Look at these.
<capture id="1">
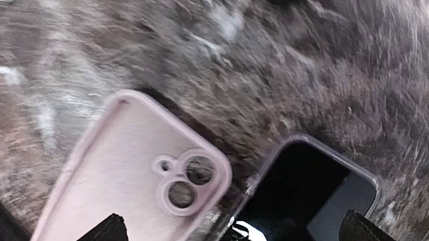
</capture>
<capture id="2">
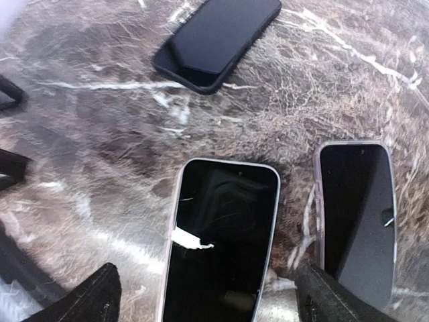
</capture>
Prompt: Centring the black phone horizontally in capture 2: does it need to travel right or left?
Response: left

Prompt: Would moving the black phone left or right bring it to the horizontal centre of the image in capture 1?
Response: left

